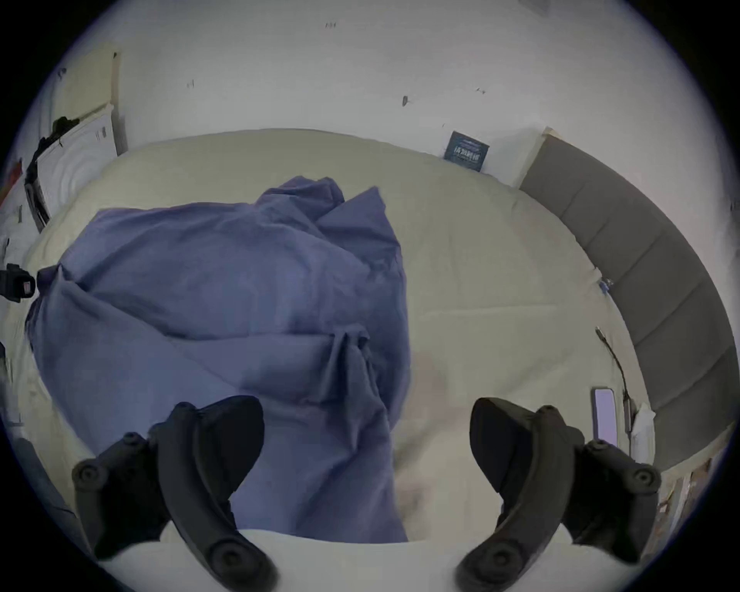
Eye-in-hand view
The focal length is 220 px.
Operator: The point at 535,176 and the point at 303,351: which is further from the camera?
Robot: The point at 535,176.
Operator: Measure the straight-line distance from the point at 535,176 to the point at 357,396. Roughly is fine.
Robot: ~1.00 m.
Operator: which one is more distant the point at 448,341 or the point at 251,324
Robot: The point at 448,341.
